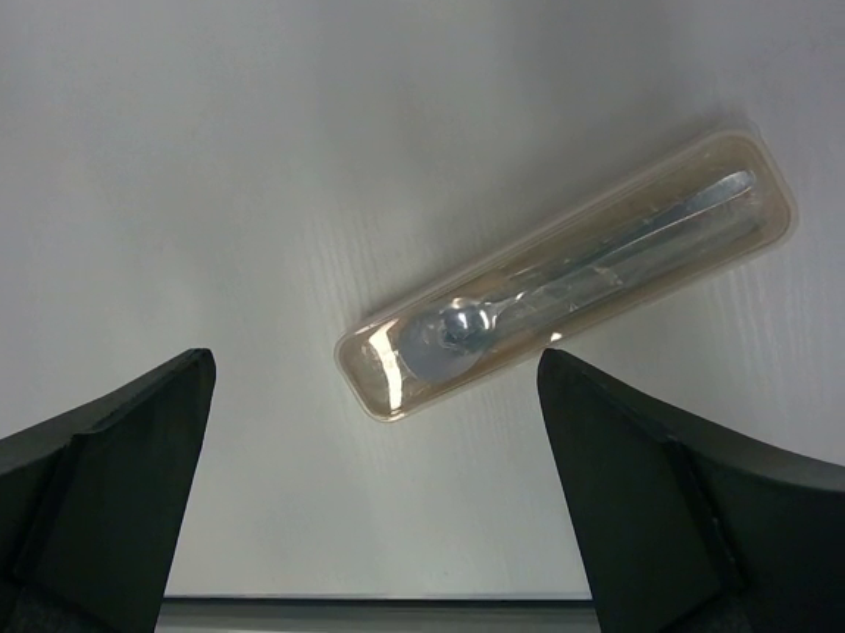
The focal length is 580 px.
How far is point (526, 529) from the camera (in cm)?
30.3
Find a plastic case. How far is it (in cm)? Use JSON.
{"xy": [713, 206], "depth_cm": 22.5}
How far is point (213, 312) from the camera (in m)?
0.327
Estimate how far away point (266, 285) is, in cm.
31.3
